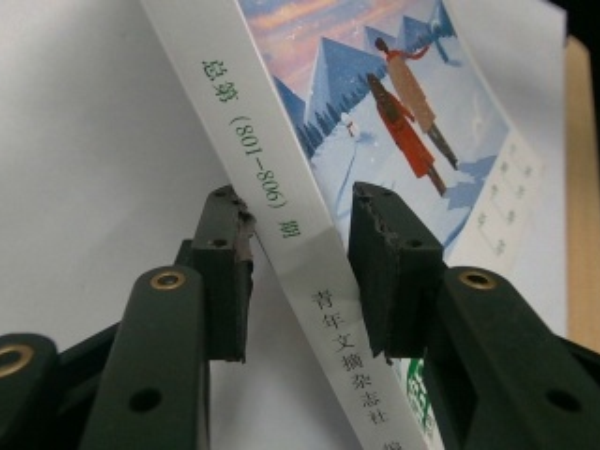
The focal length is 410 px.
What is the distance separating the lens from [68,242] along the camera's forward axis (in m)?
0.134

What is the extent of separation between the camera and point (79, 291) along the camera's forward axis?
0.127 metres

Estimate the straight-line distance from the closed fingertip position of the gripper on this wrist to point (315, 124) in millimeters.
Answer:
35

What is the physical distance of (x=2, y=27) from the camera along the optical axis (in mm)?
176

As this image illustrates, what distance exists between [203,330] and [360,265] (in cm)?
4.7

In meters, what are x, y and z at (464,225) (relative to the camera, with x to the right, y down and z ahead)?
(0.075, 0.000, 0.191)

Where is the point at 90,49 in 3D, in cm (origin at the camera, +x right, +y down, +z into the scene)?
(-10.1, -8.4, 18.7)

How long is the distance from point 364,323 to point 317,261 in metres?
0.018

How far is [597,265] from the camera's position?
25.8 centimetres

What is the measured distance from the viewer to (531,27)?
388 millimetres

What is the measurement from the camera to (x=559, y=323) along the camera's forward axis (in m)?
0.193

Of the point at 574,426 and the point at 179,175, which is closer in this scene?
the point at 574,426

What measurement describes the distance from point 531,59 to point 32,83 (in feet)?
1.200

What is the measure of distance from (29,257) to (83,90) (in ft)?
0.274

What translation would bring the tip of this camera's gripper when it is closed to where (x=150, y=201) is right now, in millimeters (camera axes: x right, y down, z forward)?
(-60, -15, 40)

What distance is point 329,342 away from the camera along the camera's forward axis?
105mm

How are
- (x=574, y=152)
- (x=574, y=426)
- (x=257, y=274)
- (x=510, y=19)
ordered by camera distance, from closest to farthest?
(x=574, y=426) < (x=257, y=274) < (x=574, y=152) < (x=510, y=19)

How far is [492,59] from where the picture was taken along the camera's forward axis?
1.058 feet

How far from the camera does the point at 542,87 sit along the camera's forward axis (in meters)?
0.326

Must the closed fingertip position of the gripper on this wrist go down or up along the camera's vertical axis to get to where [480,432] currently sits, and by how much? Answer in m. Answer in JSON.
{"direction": "down", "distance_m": 0.023}

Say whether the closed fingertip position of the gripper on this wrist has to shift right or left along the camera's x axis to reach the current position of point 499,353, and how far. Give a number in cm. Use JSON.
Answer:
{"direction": "right", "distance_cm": 2.6}

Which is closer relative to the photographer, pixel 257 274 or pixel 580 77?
pixel 257 274

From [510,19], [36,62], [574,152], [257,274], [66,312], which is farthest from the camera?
[510,19]

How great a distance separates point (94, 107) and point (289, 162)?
0.118 metres

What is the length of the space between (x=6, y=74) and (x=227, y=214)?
0.472 ft

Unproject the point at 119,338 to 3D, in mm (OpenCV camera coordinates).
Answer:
(-27, 17, 58)

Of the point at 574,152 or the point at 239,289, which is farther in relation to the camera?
the point at 574,152
